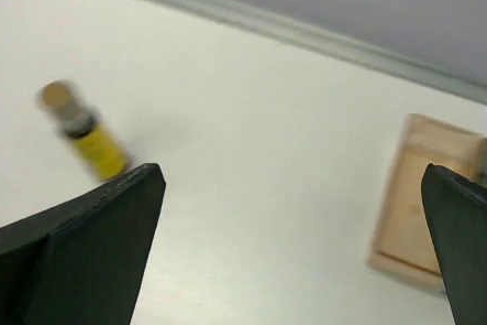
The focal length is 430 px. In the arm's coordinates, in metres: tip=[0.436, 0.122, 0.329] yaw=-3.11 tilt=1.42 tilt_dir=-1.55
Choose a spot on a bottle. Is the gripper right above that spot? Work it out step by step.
Bottle: pixel (79, 125)
Spot straight below the gripper: (277, 311)
Offset right in the picture ≈ -0.185 m
Offset up in the picture ≈ 0.138 m
Picture right, in the arm's axes = (cos(yaw), sin(yaw)) = (cos(-3.11), sin(-3.11)) = (-1.000, -0.032)
Picture up, in the arm's axes = (-sin(yaw), cos(yaw)) = (0.032, -1.000)
Move = offset right · picture right + offset up · picture up = -0.185 · (-1.000, -0.032) + 0.138 · (0.032, -1.000) = (0.189, -0.132) m
Target = tip + move = (0.436, 0.122) + (0.189, -0.132) = (0.625, -0.010) m
Length of the move = √(0.189² + (-0.132)²) = 0.231 m
Lined up (within 0.02 m)? 0.231 ≥ 0.02, so no
